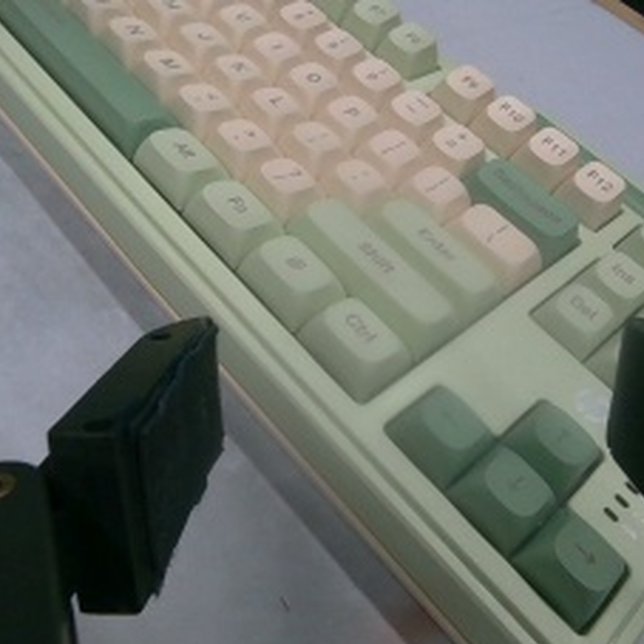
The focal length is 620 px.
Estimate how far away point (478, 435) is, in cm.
13.4
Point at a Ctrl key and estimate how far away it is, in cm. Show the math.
Position in the image: (350, 341)
Edges: (320, 312), (390, 382)
Apparent size = √((390 - 320)² + (382 - 312)²) = 99 px
True size ≈ 2.3 cm
Depth = focal length × true size / apparent size = 620 × 2.3 / 99 = 14.4 cm
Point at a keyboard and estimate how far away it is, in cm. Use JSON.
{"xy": [344, 202], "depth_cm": 17.2}
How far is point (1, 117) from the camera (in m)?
0.190
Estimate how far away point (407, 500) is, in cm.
13.0
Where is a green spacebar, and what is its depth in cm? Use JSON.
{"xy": [123, 109], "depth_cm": 16.8}
